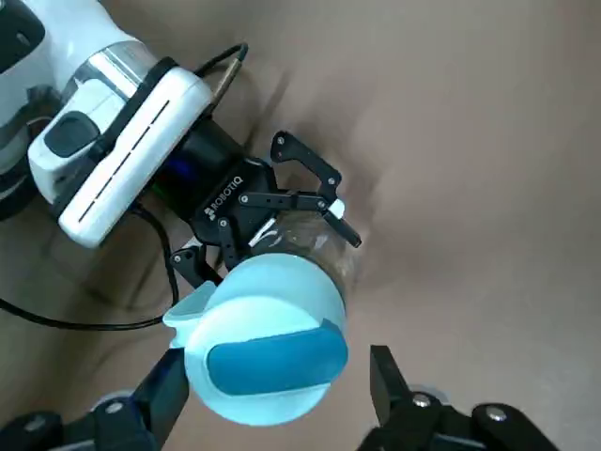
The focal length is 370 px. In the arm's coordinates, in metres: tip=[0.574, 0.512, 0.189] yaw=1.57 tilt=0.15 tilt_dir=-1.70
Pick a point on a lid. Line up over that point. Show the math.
Lid: at (262, 342)
Where the gripper would land: (281, 354)
Gap right in the image ≈ -0.002 m
Gap up in the image ≈ 0.015 m
Image right, in the arm's axes = (cos(yaw), sin(yaw)) = (cos(1.57), sin(1.57)) = (0.001, 1.000)
Image up, in the arm's axes = (-sin(yaw), cos(yaw)) = (-1.000, 0.001)
Move = gap right × image right + gap up × image up = -0.002 × (0.001, 1.000) + 0.015 × (-1.000, 0.001) = (-0.015, -0.002) m
Goal = tip + move = (0.574, 0.512) + (-0.015, -0.002) = (0.559, 0.510) m
Length of the move = √((-0.015)² + (-0.002)²) = 0.015 m
Lined up before moving (within 0.02 m)? 0.015 < 0.02, so yes
